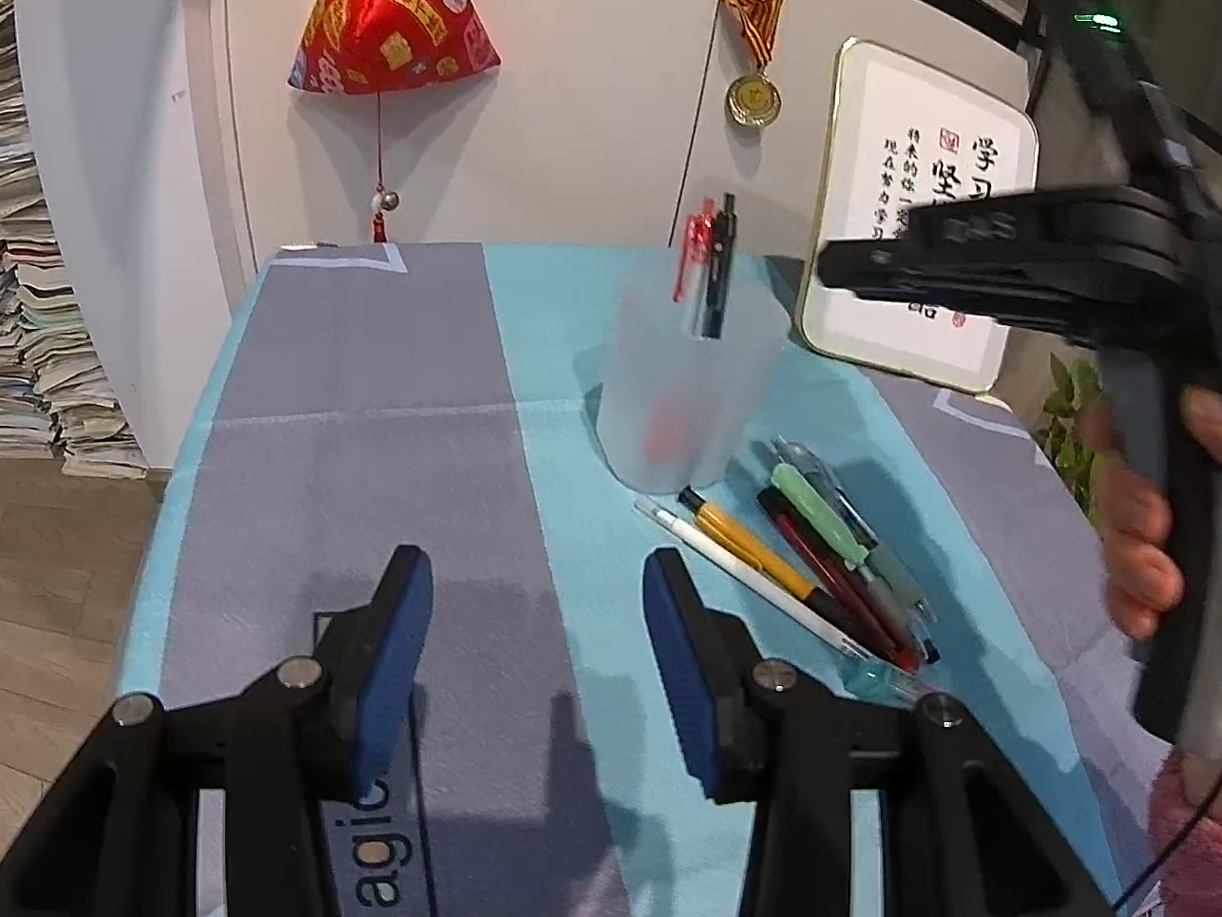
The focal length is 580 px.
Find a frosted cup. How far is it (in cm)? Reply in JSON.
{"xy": [681, 397], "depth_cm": 24.6}
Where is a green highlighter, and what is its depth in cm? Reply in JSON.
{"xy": [829, 525], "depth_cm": 25.7}
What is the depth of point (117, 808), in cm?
4.4
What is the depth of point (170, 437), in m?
0.746
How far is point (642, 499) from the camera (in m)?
0.277
